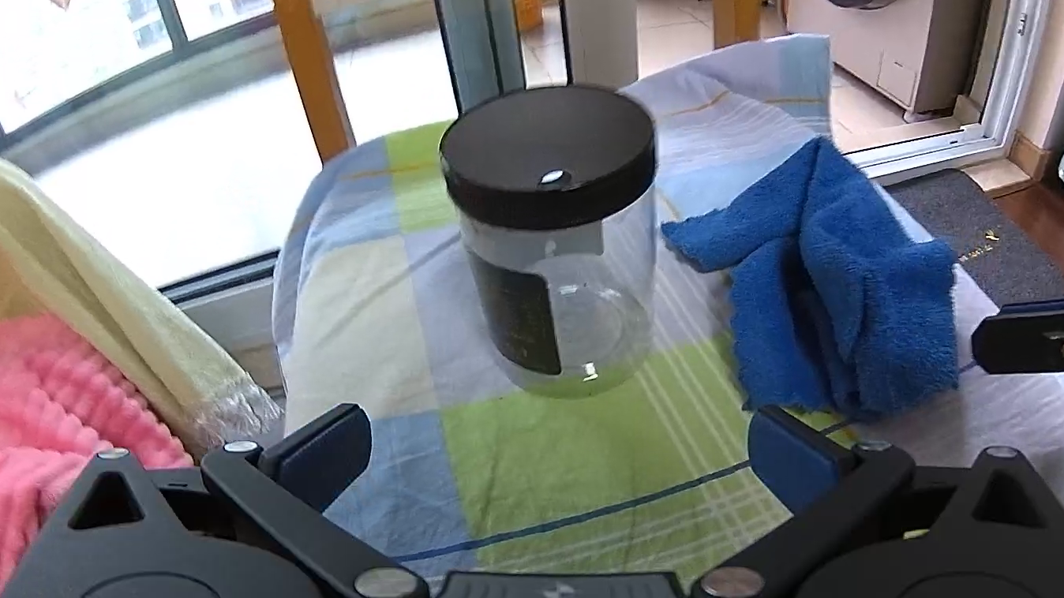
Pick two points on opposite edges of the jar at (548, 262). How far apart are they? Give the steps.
Physical size ≈ 14.5 cm
Endpoints: (547, 87), (550, 392)
Apparent size = √((550 − 547)² + (392 − 87)²) = 305 px
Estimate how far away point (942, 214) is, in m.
1.003
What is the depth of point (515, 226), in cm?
21.7
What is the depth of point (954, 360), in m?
0.251
